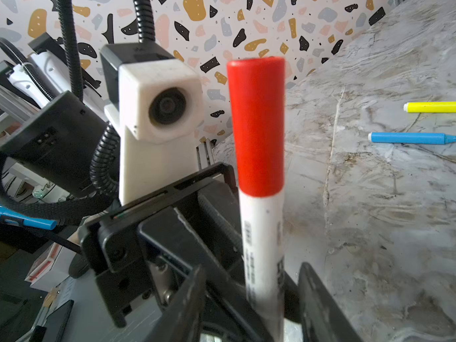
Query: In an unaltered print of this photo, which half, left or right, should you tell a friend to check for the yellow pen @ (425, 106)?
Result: right
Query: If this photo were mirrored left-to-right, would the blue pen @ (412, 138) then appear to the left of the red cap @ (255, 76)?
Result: yes
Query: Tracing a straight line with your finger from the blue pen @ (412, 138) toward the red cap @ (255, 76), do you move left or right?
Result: left
